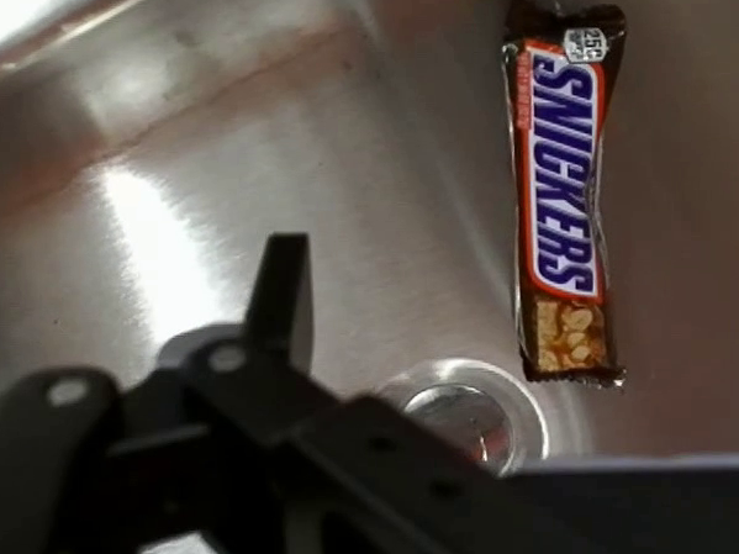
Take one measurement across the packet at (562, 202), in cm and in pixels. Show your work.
Real span ≈ 12.2 cm
Edge pixels: (562, 380), (563, 12)
Span in pixels = sqrt((563 - 562)^2 + (380 - 12)^2) = 368 px
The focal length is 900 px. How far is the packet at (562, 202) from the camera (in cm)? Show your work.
Distance = focal length * real span / span in pixels = 900 * 12.2 / 368 = 29.8 cm
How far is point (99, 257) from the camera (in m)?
0.31
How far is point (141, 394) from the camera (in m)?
0.12
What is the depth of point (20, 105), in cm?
30.1
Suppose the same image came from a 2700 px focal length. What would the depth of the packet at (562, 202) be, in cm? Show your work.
Distance = focal length * real span / span in pixels = 2700 * 12.2 / 368 = 89.5 cm
